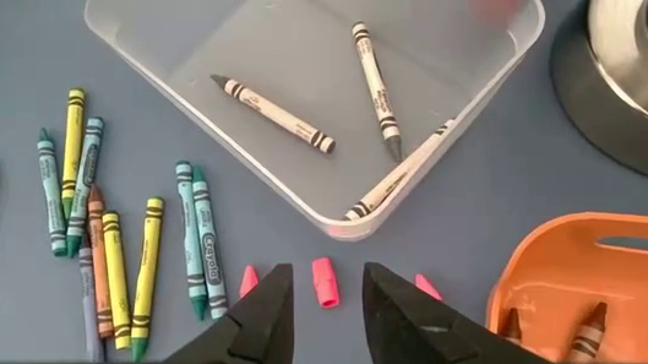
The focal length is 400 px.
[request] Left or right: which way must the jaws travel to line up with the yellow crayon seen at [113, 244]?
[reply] left
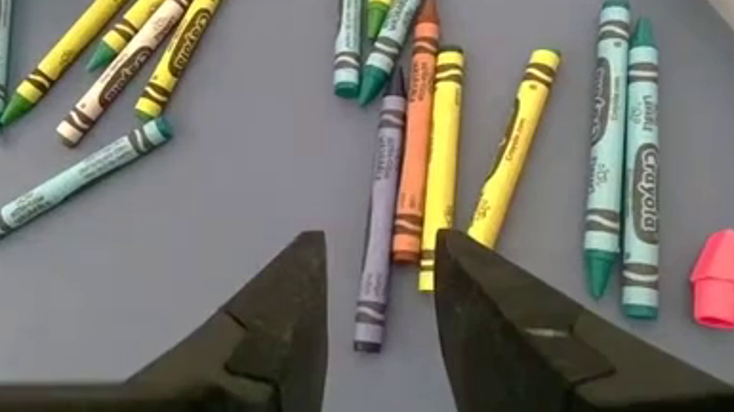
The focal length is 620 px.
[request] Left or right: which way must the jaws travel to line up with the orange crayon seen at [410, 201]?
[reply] right
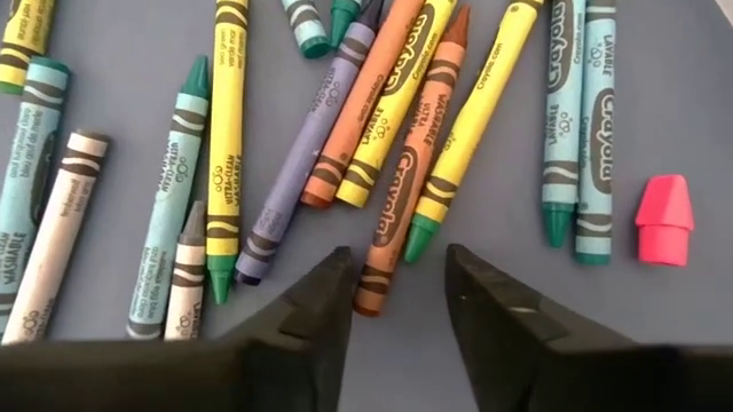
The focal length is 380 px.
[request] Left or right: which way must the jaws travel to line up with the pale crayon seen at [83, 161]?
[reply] left
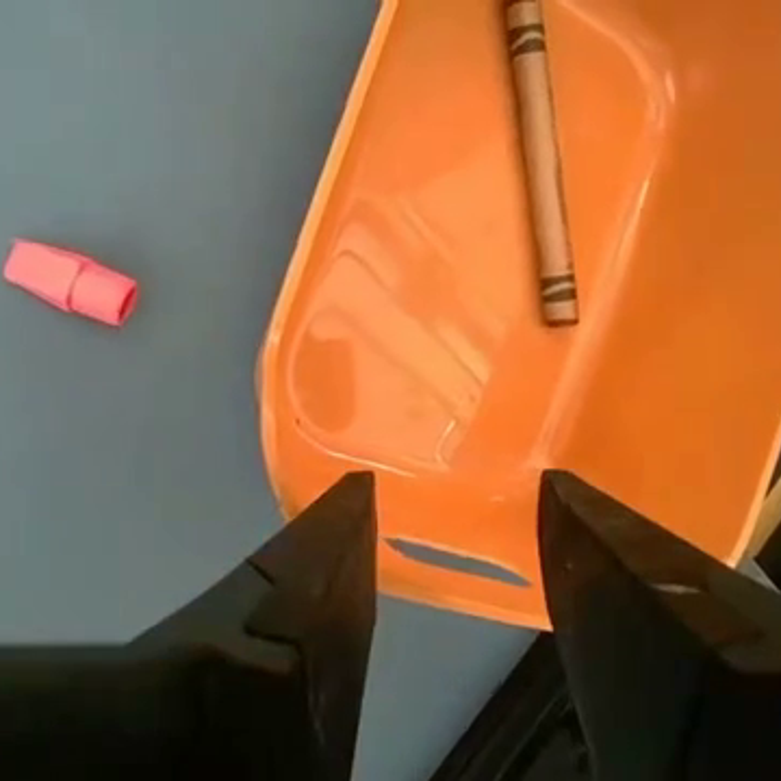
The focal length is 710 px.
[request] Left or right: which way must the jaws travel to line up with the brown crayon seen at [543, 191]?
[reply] right
